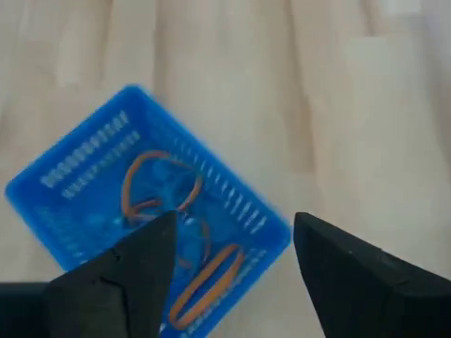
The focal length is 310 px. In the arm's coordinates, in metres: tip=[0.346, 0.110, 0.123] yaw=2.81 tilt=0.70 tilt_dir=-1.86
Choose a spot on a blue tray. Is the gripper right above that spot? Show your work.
Blue tray: at (63, 192)
Where the gripper would land: (232, 252)
Gap right in the picture ≈ -0.128 m
Gap up in the picture ≈ 0.042 m
Picture right, in the arm's axes = (cos(yaw), sin(yaw)) = (cos(2.81), sin(2.81)) = (-0.946, 0.326)
Picture up, in the arm's axes = (-sin(yaw), cos(yaw)) = (-0.326, -0.946)
Move = gap right × picture right + gap up × picture up = -0.128 × (-0.946, 0.326) + 0.042 × (-0.326, -0.946) = (0.107, -0.081) m
New position = tip + move = (0.346, 0.110) + (0.107, -0.081) = (0.453, 0.029) m
Length of the move = √(0.107² + (-0.081)²) = 0.134 m
Lined up (within 0.02 m)? 0.134 ≥ 0.02, so no
